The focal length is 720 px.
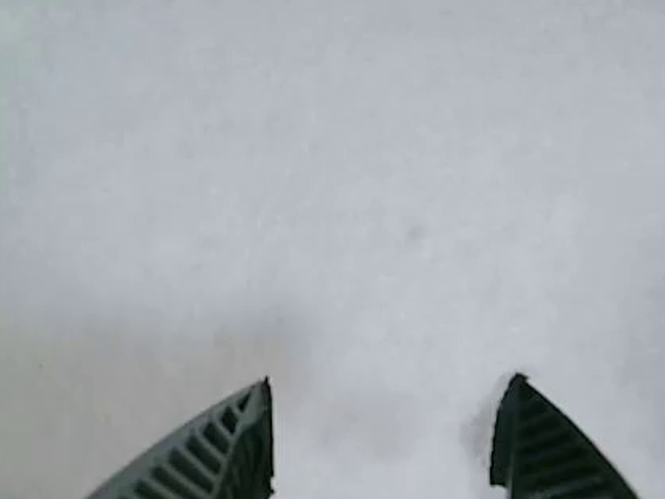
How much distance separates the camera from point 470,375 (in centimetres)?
19.7

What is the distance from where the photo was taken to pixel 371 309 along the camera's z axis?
8.01 inches

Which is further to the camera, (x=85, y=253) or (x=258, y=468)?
(x=85, y=253)

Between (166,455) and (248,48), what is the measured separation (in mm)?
174

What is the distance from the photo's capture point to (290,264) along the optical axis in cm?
20.8

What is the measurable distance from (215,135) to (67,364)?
8.5 cm

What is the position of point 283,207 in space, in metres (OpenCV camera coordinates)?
(-0.015, -0.013, 0.217)

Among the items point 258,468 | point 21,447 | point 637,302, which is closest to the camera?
point 258,468

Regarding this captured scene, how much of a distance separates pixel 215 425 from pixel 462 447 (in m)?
0.09

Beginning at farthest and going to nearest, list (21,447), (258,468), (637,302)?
(637,302), (21,447), (258,468)

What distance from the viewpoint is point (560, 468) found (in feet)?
0.33

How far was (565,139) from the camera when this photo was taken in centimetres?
24.2

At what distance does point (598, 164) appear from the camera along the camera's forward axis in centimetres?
23.9

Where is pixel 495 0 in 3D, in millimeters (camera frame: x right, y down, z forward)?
(61, -92, 272)

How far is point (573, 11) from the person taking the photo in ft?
0.90

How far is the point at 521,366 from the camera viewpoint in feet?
0.66

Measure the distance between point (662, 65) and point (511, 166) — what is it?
7.8cm

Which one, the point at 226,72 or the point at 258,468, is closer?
the point at 258,468

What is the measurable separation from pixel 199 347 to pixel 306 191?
6.0 centimetres

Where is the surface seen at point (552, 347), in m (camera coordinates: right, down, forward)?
(0.062, 0.028, 0.204)

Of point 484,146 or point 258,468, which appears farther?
point 484,146

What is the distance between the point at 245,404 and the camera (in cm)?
12.4

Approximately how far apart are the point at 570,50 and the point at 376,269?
0.12 metres
